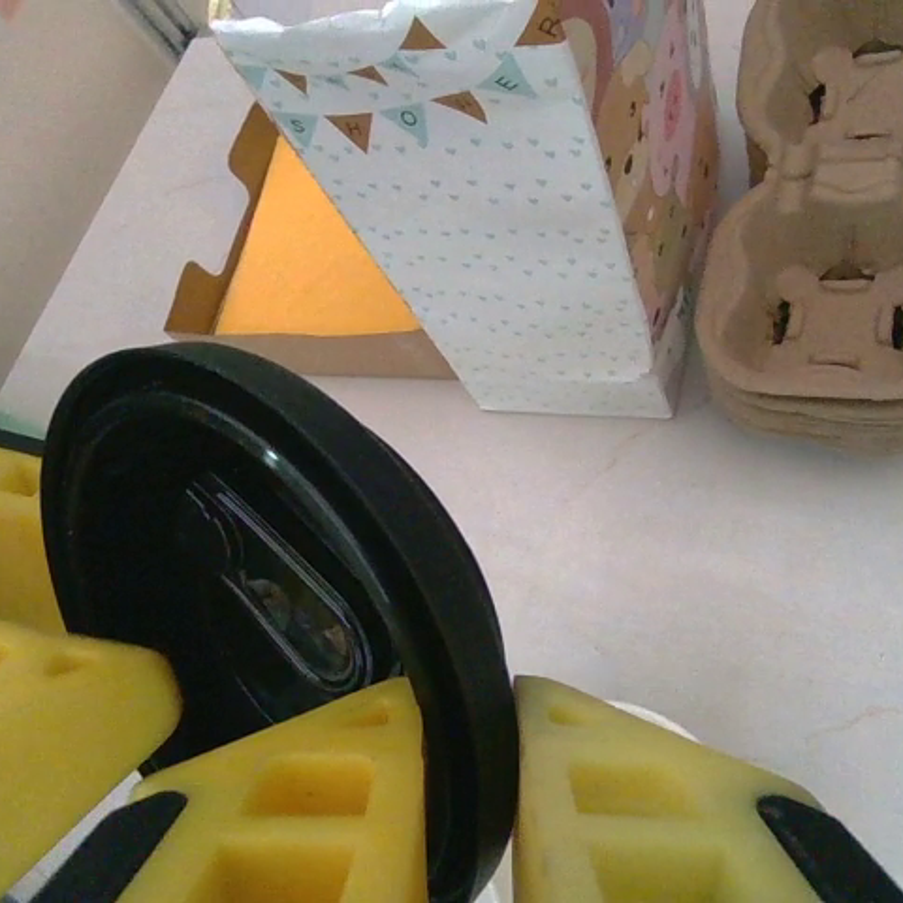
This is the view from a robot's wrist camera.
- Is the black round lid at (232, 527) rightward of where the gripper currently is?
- no
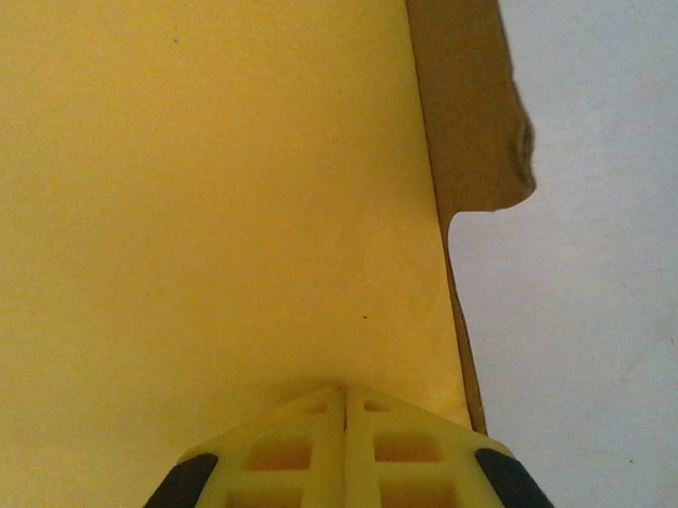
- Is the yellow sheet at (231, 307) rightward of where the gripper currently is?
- no
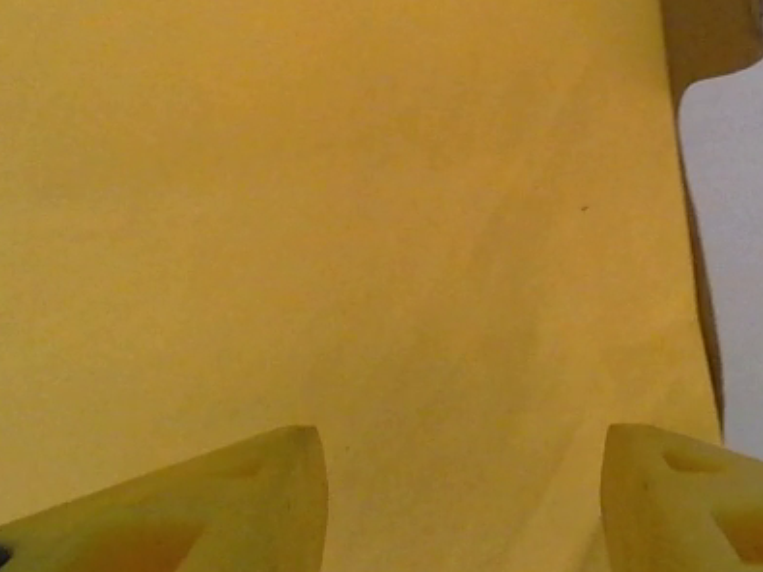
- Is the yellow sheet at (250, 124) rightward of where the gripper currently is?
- no
